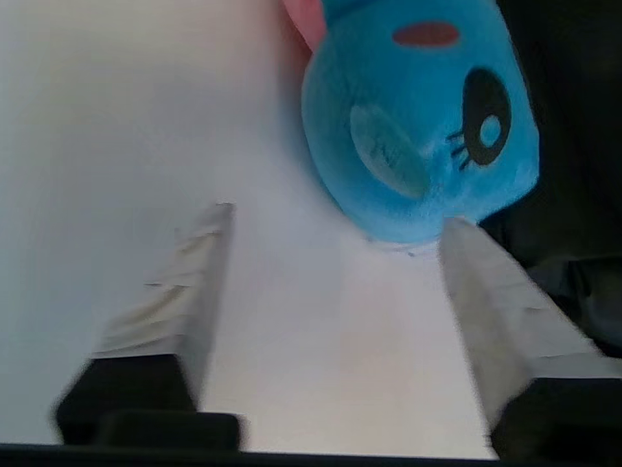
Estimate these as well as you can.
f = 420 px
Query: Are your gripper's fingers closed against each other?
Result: No, the two fingers are spread apart.
Query: Let me know the depth of the point at (270, 281).
Result: 18.5 centimetres
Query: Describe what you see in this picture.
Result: Two open gripper fingers with pale, wrapped-looking tips reach over a plain white surface toward a blue plush toy with a dark eye and lashes, with something black at the right.
Query: depth of the blue plush @ (422, 130)
Result: 15.8 centimetres
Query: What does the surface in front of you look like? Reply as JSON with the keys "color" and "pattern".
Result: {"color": "white", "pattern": "plain"}
Query: How far from the point at (409, 61) is the blue plush @ (422, 130)?
Result: 2.6 centimetres
